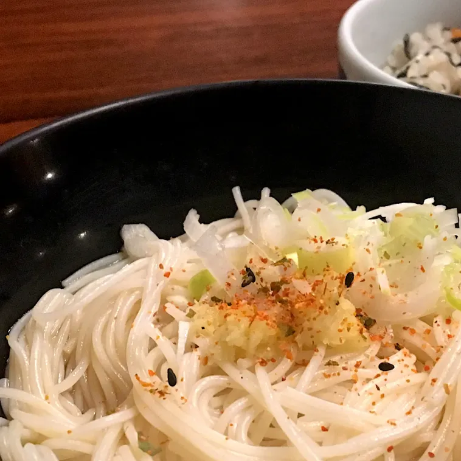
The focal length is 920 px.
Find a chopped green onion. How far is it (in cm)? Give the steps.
Pixel: (326, 260)
Edges: (297, 261), (354, 258)
Size in pixels = sqrt((354 - 297)^2 + (261 - 258)^2) = 57 px
Actual size ≈ 1.2 cm
Distance = focal length * actual size / size in pixels = 920 * 1.2 / 57 = 19.4 cm
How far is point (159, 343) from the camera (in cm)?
19.6
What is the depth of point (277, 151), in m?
0.235
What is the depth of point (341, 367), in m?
0.193
